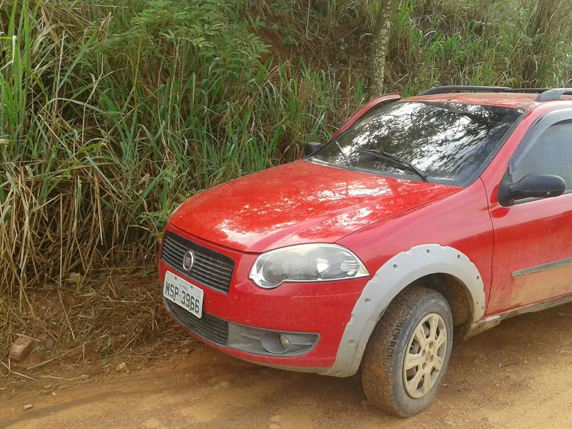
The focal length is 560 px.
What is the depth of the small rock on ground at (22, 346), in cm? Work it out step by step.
Edges: (29, 336), (11, 360)
Physical size ≈ 17.6 cm
Apparent size = √((29 − 11)² + (360 − 336)²) = 30 px
Depth = focal length × physical size / apparent size = 560 × 17.6 / 30 = 328.5 cm
